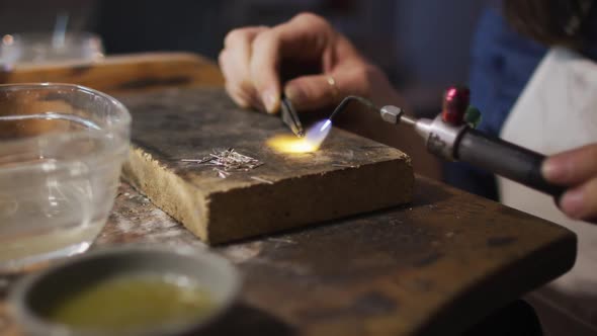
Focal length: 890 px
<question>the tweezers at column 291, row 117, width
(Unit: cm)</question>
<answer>1.1 cm</answer>
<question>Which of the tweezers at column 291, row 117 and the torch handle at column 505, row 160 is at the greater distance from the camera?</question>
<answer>the tweezers</answer>
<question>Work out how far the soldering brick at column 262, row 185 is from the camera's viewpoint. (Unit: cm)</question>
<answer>51.9 cm</answer>
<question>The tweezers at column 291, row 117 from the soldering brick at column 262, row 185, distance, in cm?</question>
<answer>13.0 cm</answer>
